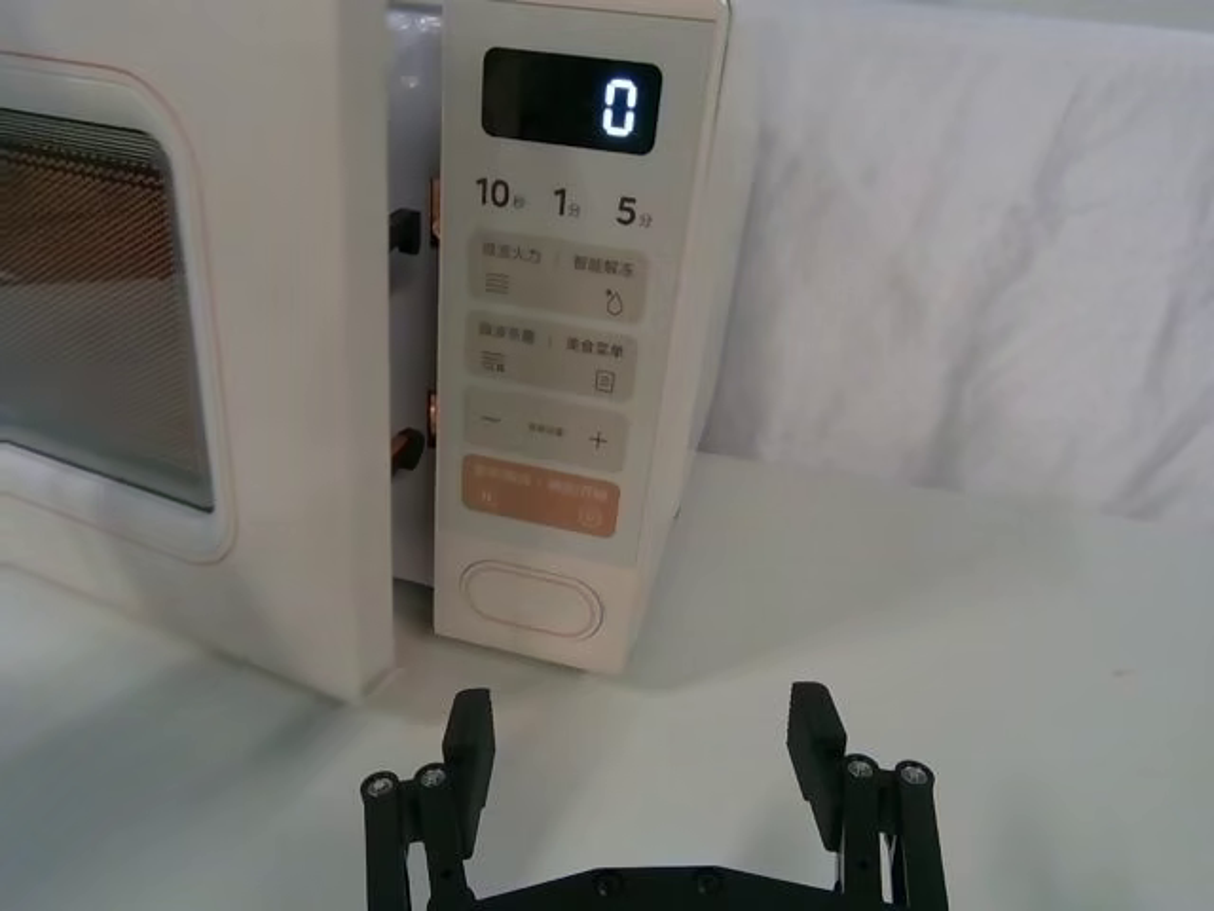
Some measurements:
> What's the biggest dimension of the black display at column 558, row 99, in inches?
2.0
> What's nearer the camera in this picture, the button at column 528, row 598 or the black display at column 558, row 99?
black display
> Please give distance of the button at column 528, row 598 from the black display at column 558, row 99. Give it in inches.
6.9
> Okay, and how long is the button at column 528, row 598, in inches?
2.2
